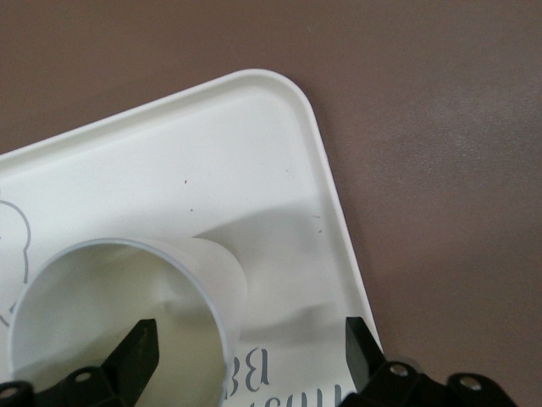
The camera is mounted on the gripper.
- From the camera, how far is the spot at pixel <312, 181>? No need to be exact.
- It's roughly 0.18 m from the lens.
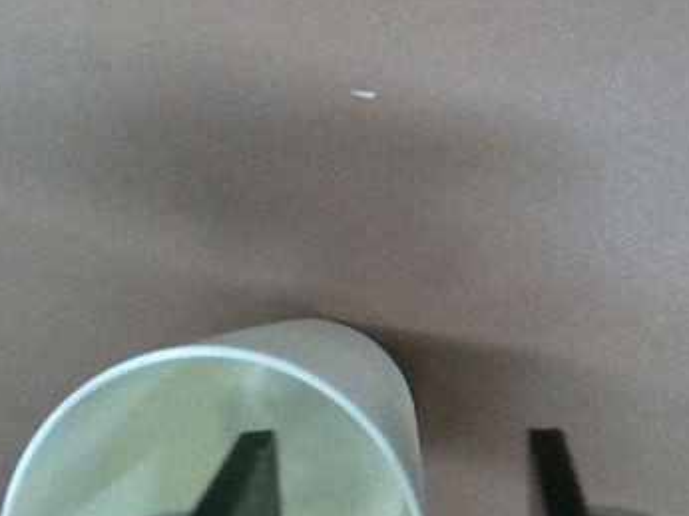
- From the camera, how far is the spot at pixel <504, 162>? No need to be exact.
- It's roughly 0.20 m from the lens.
